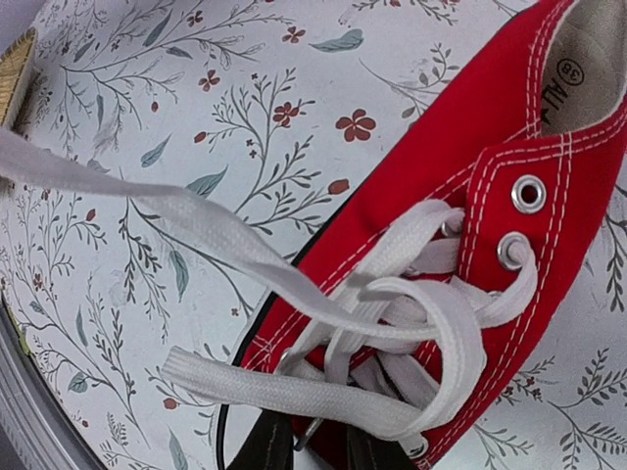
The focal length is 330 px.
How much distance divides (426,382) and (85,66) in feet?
1.08

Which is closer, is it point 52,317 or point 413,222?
point 413,222

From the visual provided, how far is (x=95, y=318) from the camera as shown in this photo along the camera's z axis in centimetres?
18.1

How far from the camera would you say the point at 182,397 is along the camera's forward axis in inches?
6.11

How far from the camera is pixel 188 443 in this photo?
152 mm

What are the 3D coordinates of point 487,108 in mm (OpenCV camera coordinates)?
(47, -34, 79)

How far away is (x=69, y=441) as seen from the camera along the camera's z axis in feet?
0.63

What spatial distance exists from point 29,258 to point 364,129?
288 mm

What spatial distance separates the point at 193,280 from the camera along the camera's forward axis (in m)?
0.16

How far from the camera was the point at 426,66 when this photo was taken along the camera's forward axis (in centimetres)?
13.7

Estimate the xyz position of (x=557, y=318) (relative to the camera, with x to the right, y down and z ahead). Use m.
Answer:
(0.100, 0.035, 0.109)

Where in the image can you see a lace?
[196,219]

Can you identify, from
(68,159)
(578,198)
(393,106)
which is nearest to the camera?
(578,198)

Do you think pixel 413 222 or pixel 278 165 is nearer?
pixel 413 222

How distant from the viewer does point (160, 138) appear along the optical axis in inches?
7.00

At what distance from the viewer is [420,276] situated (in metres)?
0.08

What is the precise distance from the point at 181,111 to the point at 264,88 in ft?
0.18

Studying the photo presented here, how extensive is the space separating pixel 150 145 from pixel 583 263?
0.23 meters
